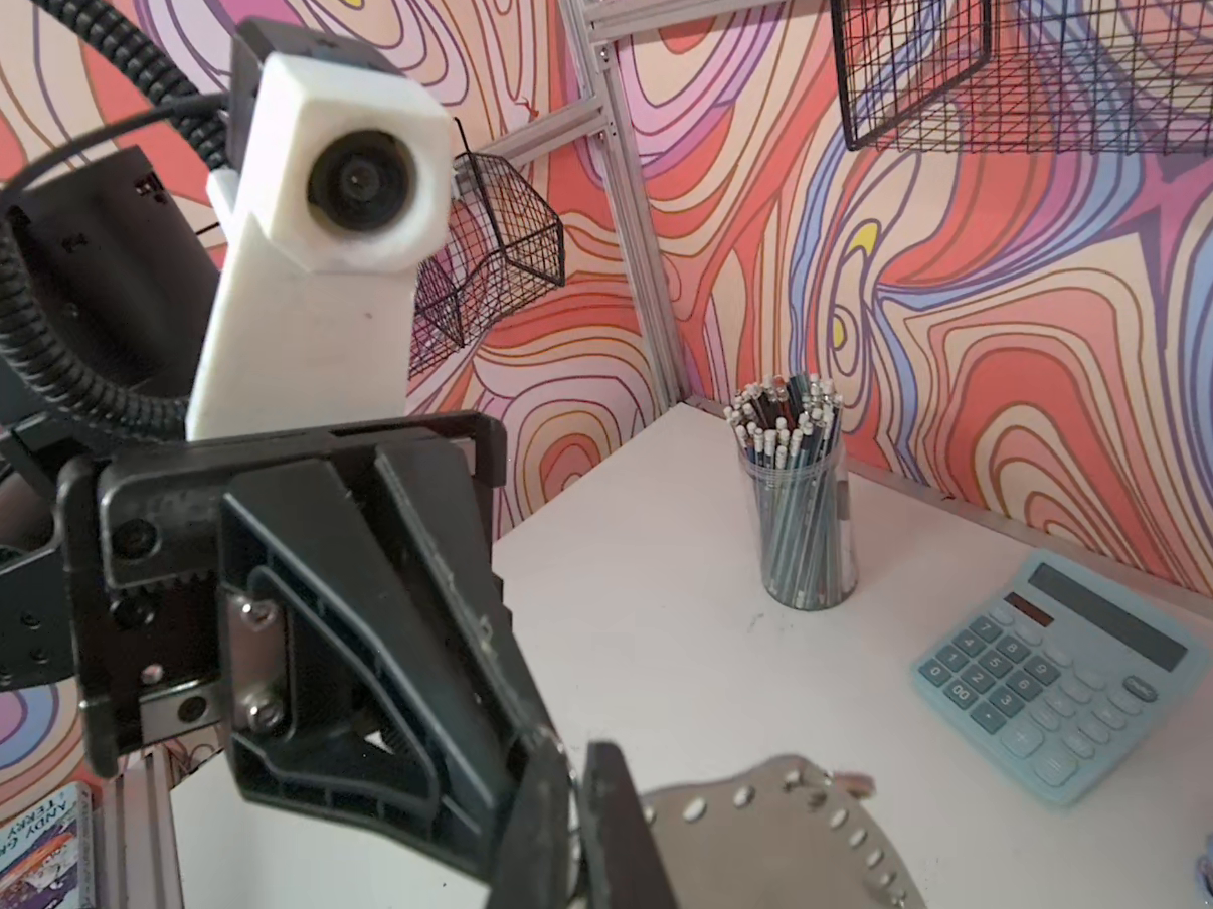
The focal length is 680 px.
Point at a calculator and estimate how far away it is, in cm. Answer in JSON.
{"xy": [1069, 665], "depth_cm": 47.2}
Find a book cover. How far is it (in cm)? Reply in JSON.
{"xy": [23, 874], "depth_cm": 58.6}
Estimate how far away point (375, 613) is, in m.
0.120
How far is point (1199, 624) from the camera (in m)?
0.492
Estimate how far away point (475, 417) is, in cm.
19.9
